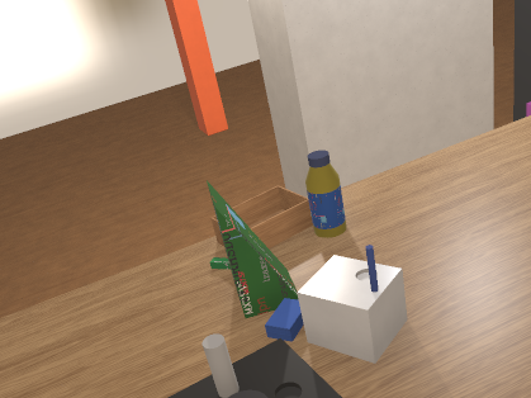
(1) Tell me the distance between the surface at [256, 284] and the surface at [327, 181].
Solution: 197 mm
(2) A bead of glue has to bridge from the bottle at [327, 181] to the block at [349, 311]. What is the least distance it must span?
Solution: 161 mm
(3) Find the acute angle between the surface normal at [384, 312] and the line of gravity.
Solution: 90 degrees
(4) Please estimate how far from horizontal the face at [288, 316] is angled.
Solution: 1 degree
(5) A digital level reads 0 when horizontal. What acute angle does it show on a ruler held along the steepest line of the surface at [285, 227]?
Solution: 90 degrees
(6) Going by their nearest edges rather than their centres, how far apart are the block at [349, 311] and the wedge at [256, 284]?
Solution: 47 mm
